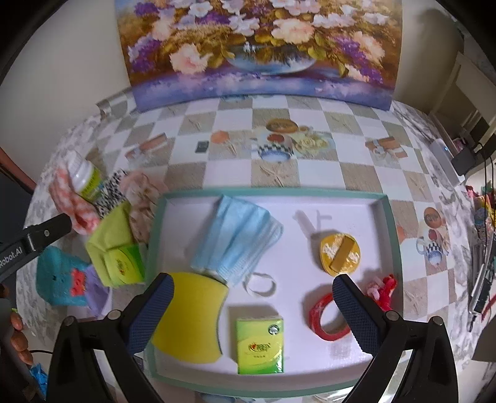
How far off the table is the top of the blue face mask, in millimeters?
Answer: 33
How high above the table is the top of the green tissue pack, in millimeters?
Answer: 29
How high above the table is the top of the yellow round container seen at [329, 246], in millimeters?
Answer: 20
